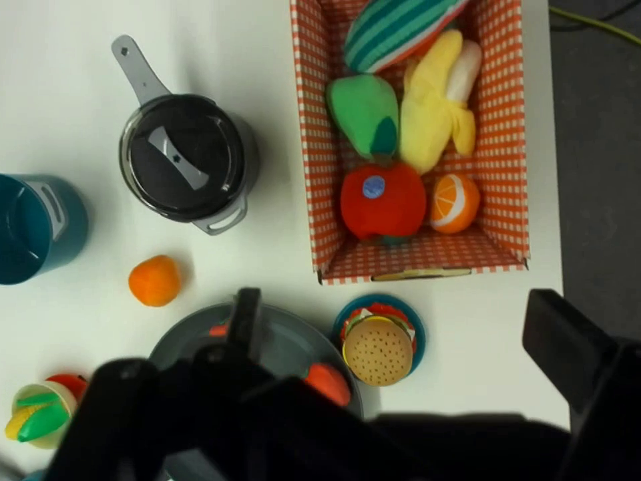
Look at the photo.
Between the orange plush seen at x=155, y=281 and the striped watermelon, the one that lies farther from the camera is the orange plush.
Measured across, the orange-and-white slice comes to 4 cm.
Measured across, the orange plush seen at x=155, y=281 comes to 6 cm.
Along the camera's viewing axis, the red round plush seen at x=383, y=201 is 44 cm out.
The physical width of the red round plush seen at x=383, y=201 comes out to 8 cm.
